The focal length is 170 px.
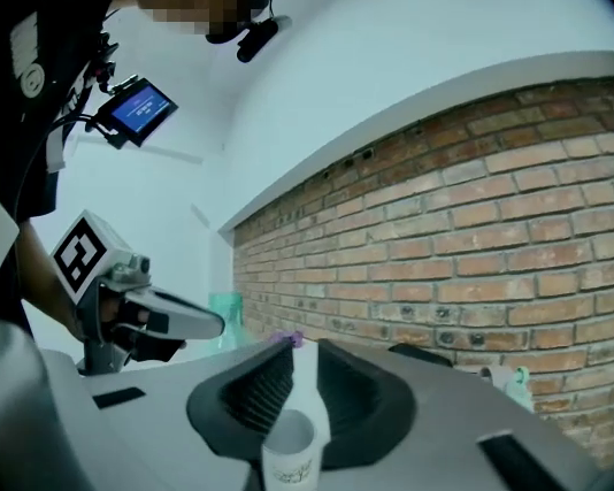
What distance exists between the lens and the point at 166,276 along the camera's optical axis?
1.156 meters

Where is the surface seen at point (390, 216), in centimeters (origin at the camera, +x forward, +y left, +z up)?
(49.1, -24.9, 8.7)

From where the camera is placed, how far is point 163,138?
1.206 m

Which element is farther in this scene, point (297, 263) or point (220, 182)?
point (220, 182)

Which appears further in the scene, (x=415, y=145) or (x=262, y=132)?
(x=262, y=132)

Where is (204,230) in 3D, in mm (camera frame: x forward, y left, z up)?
(1422, 923, 141)

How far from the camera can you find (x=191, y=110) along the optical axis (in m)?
1.376

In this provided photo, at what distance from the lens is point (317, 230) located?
0.706 metres

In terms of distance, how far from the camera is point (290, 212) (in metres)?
0.862

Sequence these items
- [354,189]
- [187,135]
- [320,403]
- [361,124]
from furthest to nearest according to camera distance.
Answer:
1. [187,135]
2. [354,189]
3. [361,124]
4. [320,403]

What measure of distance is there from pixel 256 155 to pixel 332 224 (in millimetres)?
634

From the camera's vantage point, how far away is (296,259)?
78.8 centimetres

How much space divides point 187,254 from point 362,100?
1.555m

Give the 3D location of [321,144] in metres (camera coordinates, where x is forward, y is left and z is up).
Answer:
(0.533, -0.048, 0.335)

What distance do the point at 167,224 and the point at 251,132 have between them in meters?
0.999

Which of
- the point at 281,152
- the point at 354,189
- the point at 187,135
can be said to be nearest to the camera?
the point at 354,189

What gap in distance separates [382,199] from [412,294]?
0.296 meters

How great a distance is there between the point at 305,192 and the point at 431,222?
54.7 centimetres

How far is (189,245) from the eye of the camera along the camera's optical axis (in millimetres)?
1320

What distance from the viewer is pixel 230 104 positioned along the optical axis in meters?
1.679

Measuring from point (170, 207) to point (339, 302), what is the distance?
153.6 cm

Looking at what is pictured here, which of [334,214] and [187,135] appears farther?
[187,135]

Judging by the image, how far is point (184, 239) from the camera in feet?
4.262
